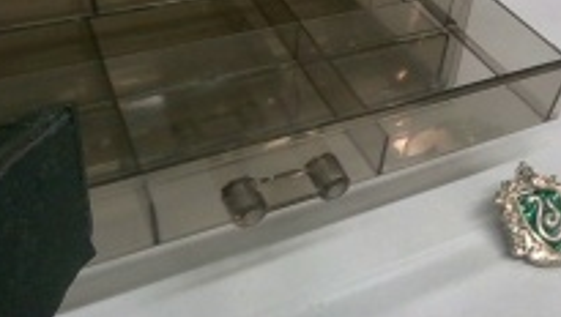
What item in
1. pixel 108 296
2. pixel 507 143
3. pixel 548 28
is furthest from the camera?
pixel 548 28

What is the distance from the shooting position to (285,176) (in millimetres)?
170

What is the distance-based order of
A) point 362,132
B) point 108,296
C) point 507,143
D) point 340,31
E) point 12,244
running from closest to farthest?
1. point 12,244
2. point 362,132
3. point 108,296
4. point 340,31
5. point 507,143

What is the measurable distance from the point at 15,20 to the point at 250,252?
0.349ft

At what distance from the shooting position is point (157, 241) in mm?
169

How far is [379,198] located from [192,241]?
0.073 meters

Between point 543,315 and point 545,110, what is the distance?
7.1 centimetres

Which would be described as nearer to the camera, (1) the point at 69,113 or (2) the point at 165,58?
(1) the point at 69,113

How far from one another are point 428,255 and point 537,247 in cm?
3.9

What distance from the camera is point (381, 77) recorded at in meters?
0.254

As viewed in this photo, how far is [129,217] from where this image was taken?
16.0cm

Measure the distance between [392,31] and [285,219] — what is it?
3.60 inches

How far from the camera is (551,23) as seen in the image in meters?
0.336

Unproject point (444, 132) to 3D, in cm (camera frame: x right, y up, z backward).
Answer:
(5.4, 0.9, -19.2)

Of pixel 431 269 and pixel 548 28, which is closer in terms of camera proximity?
pixel 431 269

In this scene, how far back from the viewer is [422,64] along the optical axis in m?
0.256

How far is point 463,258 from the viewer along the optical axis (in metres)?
0.213

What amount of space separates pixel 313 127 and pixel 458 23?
0.361ft

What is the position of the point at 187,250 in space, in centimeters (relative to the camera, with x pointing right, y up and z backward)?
(-3.2, -3.1, -21.4)

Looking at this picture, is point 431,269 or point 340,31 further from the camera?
point 340,31

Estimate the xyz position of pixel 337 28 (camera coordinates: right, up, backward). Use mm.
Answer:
(23, 52, -235)

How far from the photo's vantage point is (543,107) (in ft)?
0.678

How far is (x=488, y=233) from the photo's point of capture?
0.220 meters
